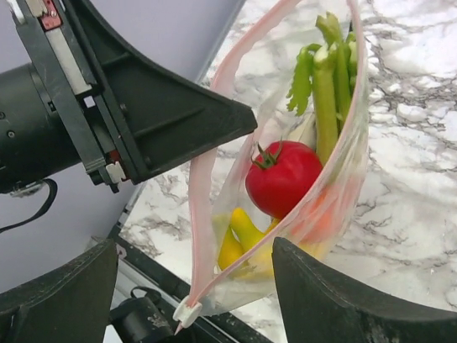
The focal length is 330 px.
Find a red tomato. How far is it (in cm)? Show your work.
Position in the image: (282, 174)
Opposite edges: (258, 208), (301, 143)
Apparent span = sqrt((301 - 258)^2 + (208 - 143)^2) = 78 px
Actual span ≈ 7.6 cm
Depth = focal length * actual span / apparent span = 330 * 7.6 / 78 = 32.2 cm
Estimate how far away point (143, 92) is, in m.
0.18
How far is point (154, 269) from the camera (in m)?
0.58
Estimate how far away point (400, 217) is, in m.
0.41
